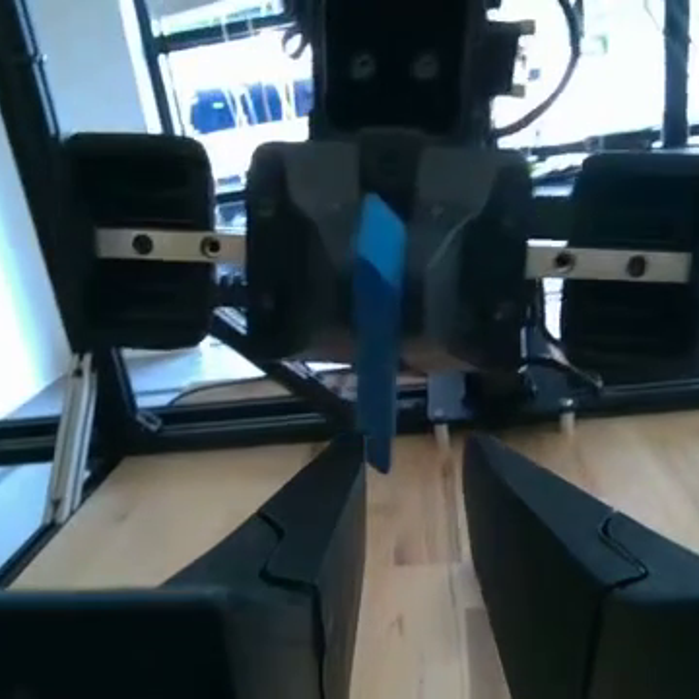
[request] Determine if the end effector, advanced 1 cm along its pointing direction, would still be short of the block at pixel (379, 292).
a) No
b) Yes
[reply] b) Yes
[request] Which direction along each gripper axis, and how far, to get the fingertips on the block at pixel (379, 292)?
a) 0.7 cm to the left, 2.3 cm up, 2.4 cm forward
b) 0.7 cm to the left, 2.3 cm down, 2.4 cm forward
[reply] a) 0.7 cm to the left, 2.3 cm up, 2.4 cm forward
